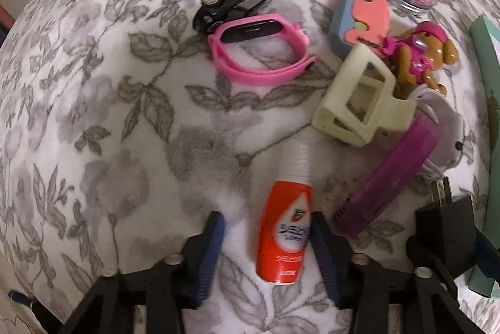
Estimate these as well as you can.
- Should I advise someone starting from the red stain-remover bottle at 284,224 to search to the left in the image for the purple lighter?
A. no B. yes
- A. no
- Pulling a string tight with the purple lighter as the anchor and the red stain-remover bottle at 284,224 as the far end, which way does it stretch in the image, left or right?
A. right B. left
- B. left
